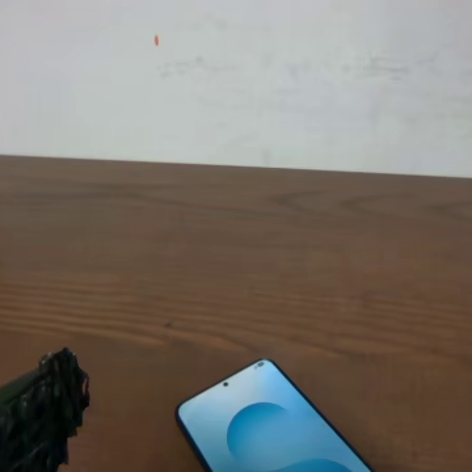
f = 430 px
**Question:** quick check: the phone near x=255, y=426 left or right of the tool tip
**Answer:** left

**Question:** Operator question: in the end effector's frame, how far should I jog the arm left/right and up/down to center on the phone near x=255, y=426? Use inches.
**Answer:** left by 0.6, down by 5.6

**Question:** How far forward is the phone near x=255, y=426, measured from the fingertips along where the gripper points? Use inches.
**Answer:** 4.3

